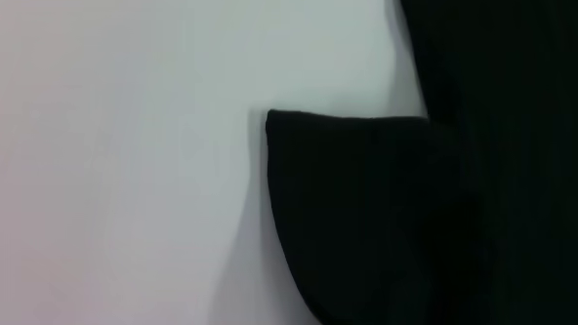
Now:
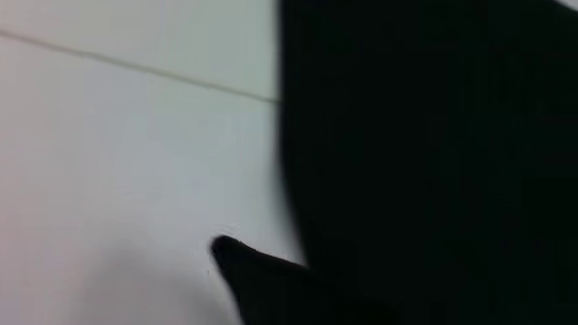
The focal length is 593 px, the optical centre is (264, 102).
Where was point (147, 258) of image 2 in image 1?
[268, 22]
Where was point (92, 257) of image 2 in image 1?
[218, 8]
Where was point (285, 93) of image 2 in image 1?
out of view
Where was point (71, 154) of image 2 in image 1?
out of view
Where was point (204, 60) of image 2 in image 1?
out of view
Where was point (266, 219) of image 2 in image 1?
[377, 18]
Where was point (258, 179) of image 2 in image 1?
out of view
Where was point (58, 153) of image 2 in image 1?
out of view
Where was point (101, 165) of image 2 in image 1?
out of view
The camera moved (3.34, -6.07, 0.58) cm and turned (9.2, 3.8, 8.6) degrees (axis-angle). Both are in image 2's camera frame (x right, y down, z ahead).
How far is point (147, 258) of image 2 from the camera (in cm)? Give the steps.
Same point in image 1: (268, 22)
Lens distortion: small
Without the rotation = (268, 22) rotated by (-9.2, -3.8, -8.6) degrees = (224, 121)
Parallax in y = 121 - 258 = -137 px
Pixels from centre = 121 - 102 = 19 px
Depth = (focal length * move down - pixels from centre * move ahead) / parallax = (593 * (-6.07) - 19 * 0.58) / (-137) = (-3599.51 - 11.02) / (-137) = -3610.53 / (-137) = 26.4 cm
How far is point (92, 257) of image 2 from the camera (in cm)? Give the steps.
Same point in image 1: (218, 8)
Lens distortion: small
Without the rotation = (218, 8) rotated by (-9.2, -3.8, -8.6) degrees = (173, 114)
Parallax in y = 114 - 257 = -143 px
Pixels from centre = 114 - 102 = 12 px
Depth = (focal length * move down - pixels from centre * move ahead) / parallax = (593 * (-6.07) - 12 * 0.58) / (-143) = (-3599.51 - 6.96) / (-143) = -3606.47 / (-143) = 25.2 cm
